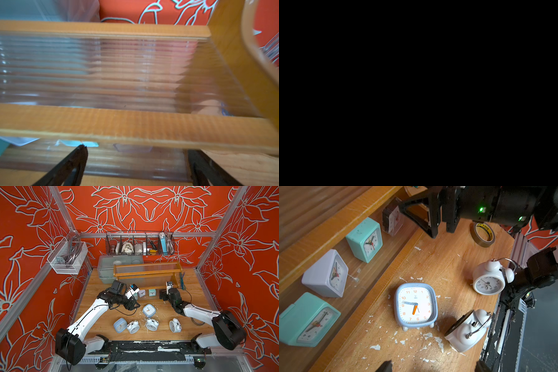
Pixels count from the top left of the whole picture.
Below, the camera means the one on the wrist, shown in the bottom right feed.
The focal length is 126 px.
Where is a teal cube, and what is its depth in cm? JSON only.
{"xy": [306, 320], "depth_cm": 16.1}
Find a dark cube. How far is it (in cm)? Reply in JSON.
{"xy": [393, 222], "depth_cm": 29.5}
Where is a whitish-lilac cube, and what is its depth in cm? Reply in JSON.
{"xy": [327, 274], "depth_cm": 18.4}
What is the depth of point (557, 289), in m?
0.57
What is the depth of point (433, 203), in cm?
19.3
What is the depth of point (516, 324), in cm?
40.8
